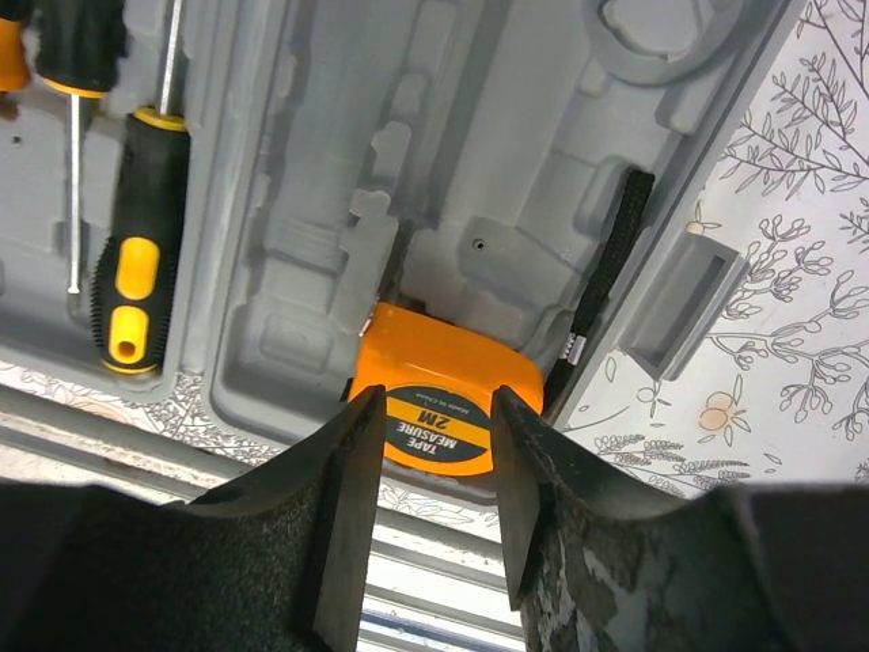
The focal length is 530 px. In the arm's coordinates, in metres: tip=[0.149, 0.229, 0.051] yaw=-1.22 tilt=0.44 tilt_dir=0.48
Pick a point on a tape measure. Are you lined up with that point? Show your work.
Tape measure: at (441, 370)
Where the gripper would land: (440, 369)
Gap right in the picture ~ 0.001 m
Gap up in the picture ~ 0.000 m
Picture right, in the arm's axes = (cos(yaw), sin(yaw)) = (cos(-1.22), sin(-1.22)) = (0.344, -0.939)
Picture up, in the arm's axes = (-sin(yaw), cos(yaw)) = (0.939, 0.344)
Move = gap right * picture right + gap up * picture up = 0.001 * (0.344, -0.939) + 0.000 * (0.939, 0.344) = (0.000, -0.001) m
Target = tip + move = (0.149, 0.229) + (0.000, -0.001) = (0.149, 0.228) m
Distance to move = sqrt(0.000**2 + (-0.001)**2) = 0.001 m
Lined up (within 0.02 m)? 0.001 < 0.02, so yes
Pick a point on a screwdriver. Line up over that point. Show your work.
Screwdriver: at (133, 279)
Where the gripper would land: (440, 369)
Gap right in the picture ~ -0.093 m
Gap up in the picture ~ 0.028 m
Picture right, in the arm's axes = (cos(yaw), sin(yaw)) = (cos(-1.22), sin(-1.22)) = (0.344, -0.939)
Picture up, in the arm's axes = (-sin(yaw), cos(yaw)) = (0.939, 0.344)
Move = gap right * picture right + gap up * picture up = -0.093 * (0.344, -0.939) + 0.028 * (0.939, 0.344) = (-0.006, 0.097) m
Target = tip + move = (0.149, 0.229) + (-0.006, 0.097) = (0.143, 0.326) m
Distance to move = sqrt((-0.006)**2 + 0.097**2) = 0.097 m
Lined up before the move (within 0.02 m)? 0.097 >= 0.02, so no
